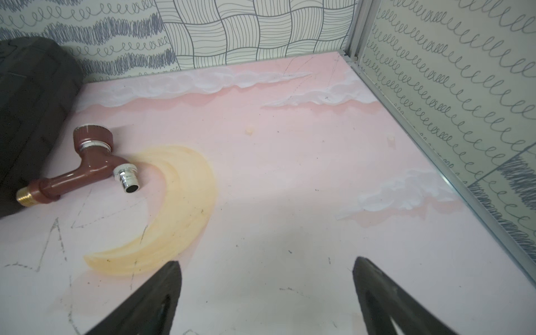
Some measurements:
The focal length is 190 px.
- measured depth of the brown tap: 21.9 cm
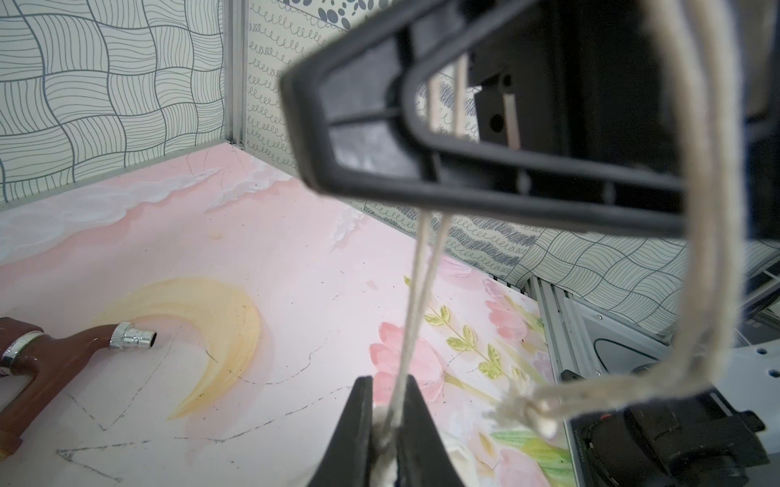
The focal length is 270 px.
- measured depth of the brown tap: 22.2 cm
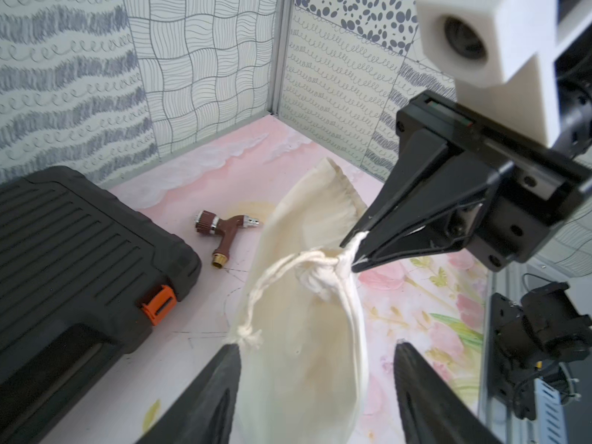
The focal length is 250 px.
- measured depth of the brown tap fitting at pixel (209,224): 43.3 cm
